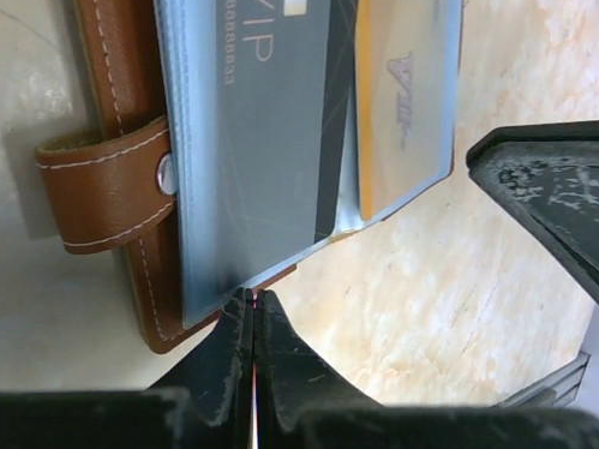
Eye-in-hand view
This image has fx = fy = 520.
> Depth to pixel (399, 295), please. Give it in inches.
~9.6 inches.
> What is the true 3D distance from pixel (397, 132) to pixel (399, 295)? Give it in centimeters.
~9.3 centimeters.
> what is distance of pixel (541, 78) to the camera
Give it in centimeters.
~31.0 centimeters.
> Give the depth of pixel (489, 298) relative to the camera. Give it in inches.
~13.8 inches.
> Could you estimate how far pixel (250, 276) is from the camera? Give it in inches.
~5.7 inches.
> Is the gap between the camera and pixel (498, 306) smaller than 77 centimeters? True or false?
True.
